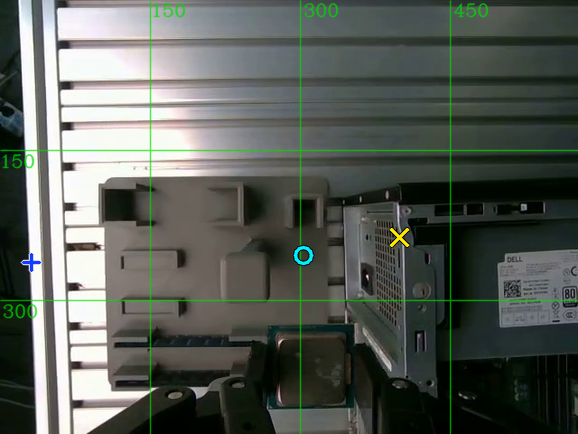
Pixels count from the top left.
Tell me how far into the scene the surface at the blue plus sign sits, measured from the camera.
35.1 centimeters.
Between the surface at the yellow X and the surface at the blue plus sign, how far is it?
35.5 centimeters.
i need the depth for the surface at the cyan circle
35.4 centimeters.
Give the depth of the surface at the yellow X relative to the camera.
19.1 centimeters.
